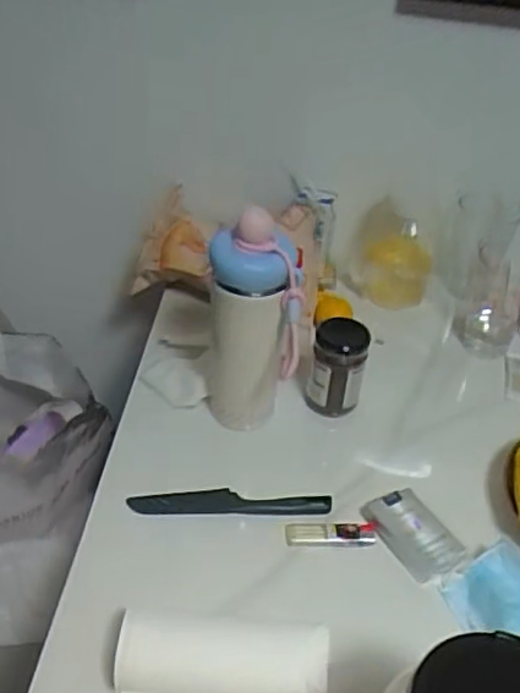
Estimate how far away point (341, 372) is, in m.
0.744
